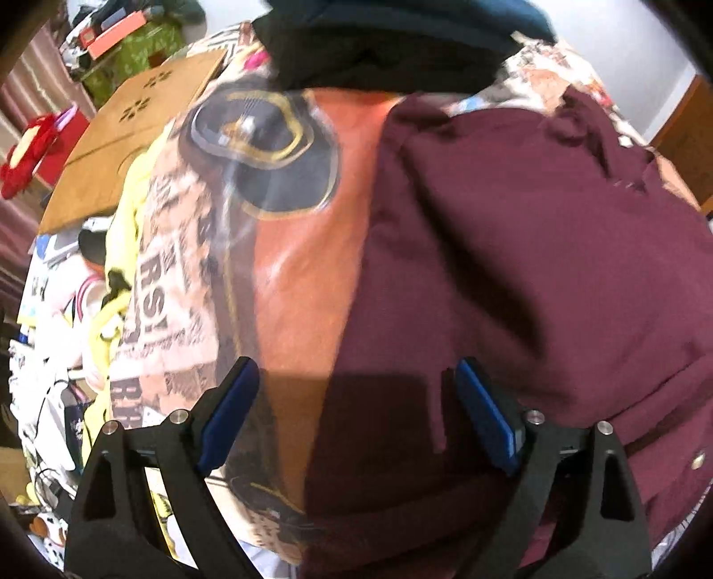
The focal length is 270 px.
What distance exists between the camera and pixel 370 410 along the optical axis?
0.411 ft

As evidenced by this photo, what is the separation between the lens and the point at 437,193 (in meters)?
0.134

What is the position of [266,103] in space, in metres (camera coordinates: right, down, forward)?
(-0.065, -0.131, 0.156)

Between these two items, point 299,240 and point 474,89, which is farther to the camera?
point 474,89

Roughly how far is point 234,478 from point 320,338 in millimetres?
105

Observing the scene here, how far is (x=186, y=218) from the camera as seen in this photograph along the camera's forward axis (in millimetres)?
147

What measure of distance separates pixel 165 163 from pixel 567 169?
11.90 inches

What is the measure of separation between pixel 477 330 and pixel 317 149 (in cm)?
14.5

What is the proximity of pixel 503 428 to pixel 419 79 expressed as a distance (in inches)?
10.45

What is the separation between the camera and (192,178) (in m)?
0.147

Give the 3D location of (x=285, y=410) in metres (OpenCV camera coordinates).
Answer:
(-0.038, 0.066, 0.131)

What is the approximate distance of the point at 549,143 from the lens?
153 millimetres

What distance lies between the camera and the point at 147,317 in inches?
5.92

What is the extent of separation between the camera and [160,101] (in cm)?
32.8

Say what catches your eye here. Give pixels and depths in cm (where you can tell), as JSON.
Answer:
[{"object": "cardboard box", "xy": [133, 142]}, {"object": "shirt", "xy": [534, 267], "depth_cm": 10.9}]

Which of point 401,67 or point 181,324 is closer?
point 181,324

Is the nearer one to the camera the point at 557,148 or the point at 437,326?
the point at 437,326

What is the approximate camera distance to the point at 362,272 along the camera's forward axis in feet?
0.487
